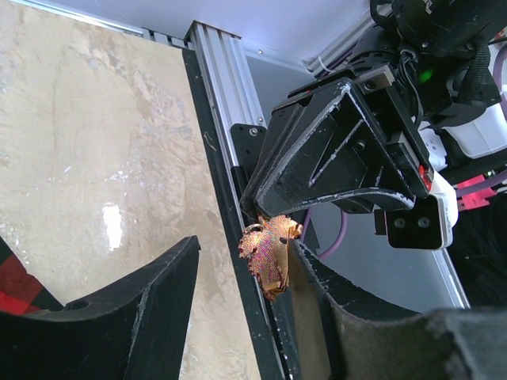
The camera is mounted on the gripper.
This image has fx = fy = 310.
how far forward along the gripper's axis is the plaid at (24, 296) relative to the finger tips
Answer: roughly 2.4 centimetres
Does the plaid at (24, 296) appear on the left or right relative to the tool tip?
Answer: left
